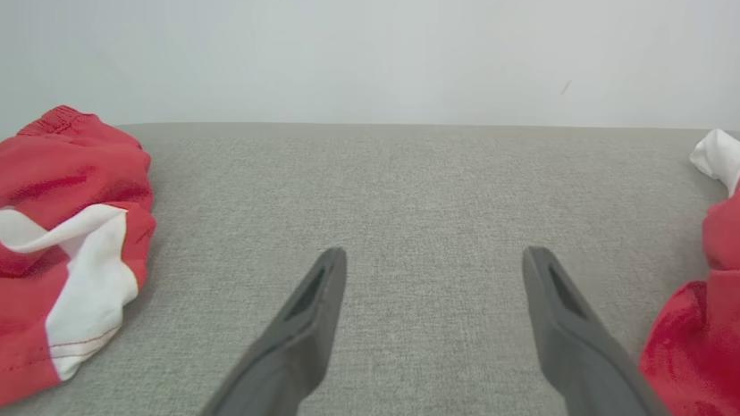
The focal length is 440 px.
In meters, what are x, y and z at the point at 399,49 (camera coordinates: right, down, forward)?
(0.039, -0.205, 0.577)

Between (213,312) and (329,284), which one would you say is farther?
(213,312)

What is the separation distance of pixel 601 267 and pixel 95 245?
26.7cm

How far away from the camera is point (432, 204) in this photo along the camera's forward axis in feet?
0.956

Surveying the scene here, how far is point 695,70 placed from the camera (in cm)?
56.4

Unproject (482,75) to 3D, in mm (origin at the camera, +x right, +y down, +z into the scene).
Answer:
(153, -181, 587)

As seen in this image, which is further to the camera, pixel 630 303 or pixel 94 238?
pixel 94 238

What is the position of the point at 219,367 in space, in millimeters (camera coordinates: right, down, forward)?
(-66, 71, 193)

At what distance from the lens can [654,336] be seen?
172 millimetres

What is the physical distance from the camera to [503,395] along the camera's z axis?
171 mm

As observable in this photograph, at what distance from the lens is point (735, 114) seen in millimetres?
587

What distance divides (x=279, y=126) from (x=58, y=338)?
29.2 cm

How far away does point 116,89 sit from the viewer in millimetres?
610

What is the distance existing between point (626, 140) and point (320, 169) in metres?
0.289

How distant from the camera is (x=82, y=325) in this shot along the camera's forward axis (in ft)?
0.642

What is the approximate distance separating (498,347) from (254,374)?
14.6 centimetres

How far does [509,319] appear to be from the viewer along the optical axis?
20.2 centimetres

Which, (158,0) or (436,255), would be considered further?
(158,0)

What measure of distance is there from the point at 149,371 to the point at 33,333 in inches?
1.87

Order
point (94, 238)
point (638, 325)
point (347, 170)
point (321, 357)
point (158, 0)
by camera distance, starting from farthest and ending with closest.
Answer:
1. point (158, 0)
2. point (347, 170)
3. point (94, 238)
4. point (638, 325)
5. point (321, 357)

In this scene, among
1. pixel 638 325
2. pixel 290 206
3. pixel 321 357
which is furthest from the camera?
pixel 290 206

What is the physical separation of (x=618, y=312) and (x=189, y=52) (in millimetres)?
579

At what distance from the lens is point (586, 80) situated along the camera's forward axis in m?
0.581
